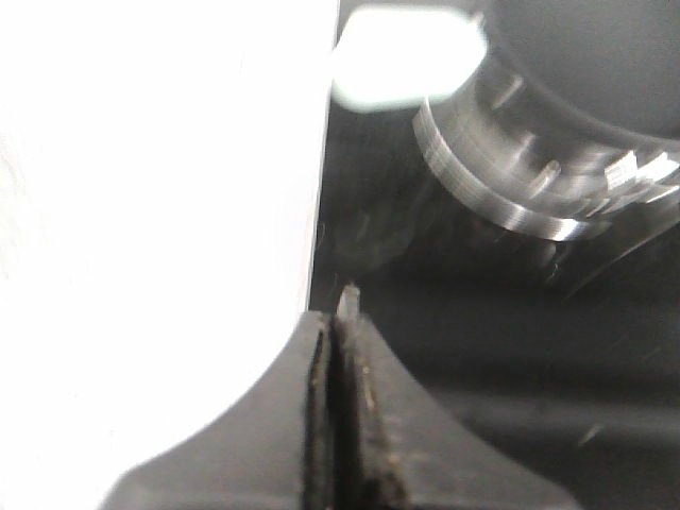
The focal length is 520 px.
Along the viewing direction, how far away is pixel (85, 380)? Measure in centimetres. Approx. 28cm.
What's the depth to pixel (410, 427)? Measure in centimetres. Approx. 6cm.
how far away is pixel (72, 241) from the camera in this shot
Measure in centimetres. Approx. 32cm.
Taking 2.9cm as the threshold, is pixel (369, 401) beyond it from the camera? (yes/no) Yes.
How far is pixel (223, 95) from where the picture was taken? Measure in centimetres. Approx. 37cm.
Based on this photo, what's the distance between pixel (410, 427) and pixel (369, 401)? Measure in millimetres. Approx. 10mm.
